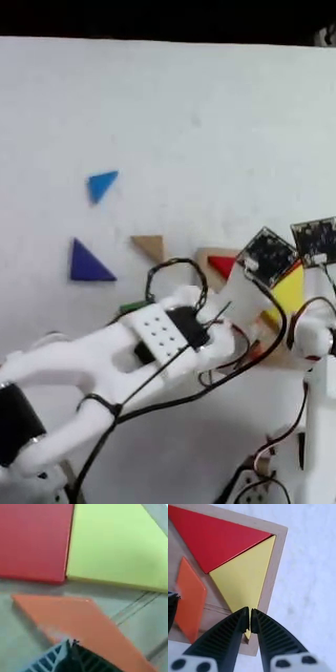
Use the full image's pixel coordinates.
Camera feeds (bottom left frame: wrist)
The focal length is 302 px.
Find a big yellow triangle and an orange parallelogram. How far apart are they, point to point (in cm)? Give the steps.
Big yellow triangle: at (113, 533), depth: about 14.4 cm
Orange parallelogram: at (85, 630), depth: about 13.8 cm
Difference in the image plane: about 4.8 cm
Depth difference = 14.4 - 13.8 = 0.6 cm
Total distance = sqrt(difference in the image plane^2 + depth difference^2) = sqrt(4.8^2 + 0.6^2) = 4.8 cm
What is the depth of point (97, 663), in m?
0.107
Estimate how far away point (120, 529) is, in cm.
14.5
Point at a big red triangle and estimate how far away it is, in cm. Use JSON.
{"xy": [5, 533], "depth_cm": 13.9}
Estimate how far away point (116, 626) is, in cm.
14.2
